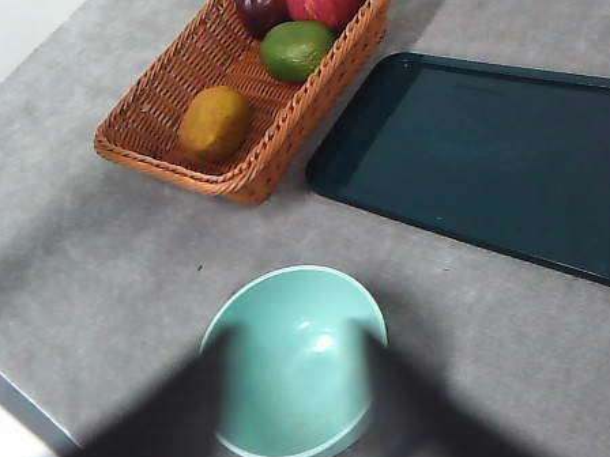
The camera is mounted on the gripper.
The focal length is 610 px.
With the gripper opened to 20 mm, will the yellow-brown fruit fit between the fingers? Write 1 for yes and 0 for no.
0
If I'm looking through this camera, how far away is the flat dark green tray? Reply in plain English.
The camera is 447 mm from the flat dark green tray.
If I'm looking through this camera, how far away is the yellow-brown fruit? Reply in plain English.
531 mm, roughly.
